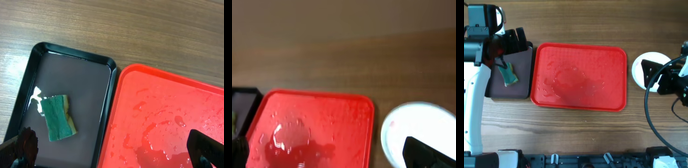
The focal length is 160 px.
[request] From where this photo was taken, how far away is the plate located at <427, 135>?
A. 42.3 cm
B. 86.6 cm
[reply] A
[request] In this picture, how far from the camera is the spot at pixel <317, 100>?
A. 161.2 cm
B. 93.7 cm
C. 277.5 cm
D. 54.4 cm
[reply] D
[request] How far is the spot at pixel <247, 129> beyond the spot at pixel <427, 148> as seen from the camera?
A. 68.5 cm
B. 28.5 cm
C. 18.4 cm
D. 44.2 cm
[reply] D
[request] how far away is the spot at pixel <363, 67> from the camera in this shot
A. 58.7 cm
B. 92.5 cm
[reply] A
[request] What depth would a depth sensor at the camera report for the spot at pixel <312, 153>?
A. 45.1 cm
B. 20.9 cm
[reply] A
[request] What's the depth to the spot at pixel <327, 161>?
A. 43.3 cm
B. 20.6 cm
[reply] A
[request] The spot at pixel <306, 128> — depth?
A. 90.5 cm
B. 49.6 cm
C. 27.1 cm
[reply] B
